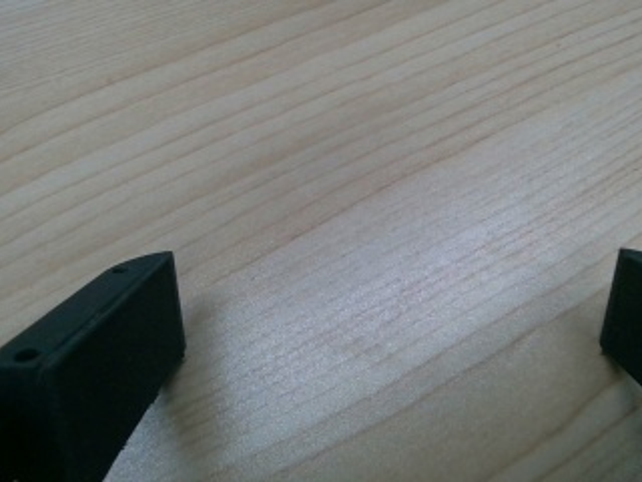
Between the spot at pixel (73, 63) and the spot at pixel (145, 344), the one that comes first in depth is the spot at pixel (145, 344).
The image puts the spot at pixel (414, 284) at a depth of 130mm.
Measured from the camera, the spot at pixel (291, 151) sits behind the spot at pixel (634, 268) by 72mm.
The distance between the lens and the spot at pixel (388, 312) is 127mm.
The real-world distance between the spot at pixel (291, 151) and the spot at pixel (145, 344) is approximately 92mm.
The spot at pixel (69, 346) has a depth from the camera of 62mm.
